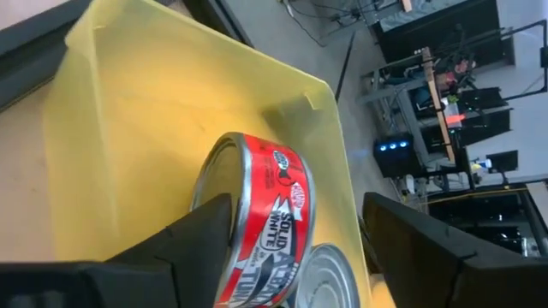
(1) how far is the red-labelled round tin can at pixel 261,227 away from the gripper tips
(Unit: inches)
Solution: The fingertips are 0.7 in from the red-labelled round tin can at pixel 261,227.
